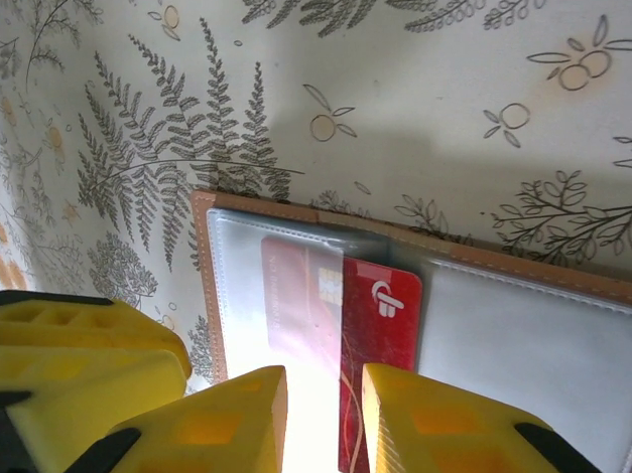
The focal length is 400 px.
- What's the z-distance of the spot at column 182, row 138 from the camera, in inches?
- The depth is 6.1 inches.
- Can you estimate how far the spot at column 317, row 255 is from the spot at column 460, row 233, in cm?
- 4.2 centimetres or so.
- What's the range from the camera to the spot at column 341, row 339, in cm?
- The camera is 12.1 centimetres from the spot at column 341, row 339.
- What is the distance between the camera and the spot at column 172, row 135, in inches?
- 6.2 inches from the camera.
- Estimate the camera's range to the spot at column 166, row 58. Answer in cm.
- 14.7 centimetres from the camera.
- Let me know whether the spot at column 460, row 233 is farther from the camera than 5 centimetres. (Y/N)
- Y
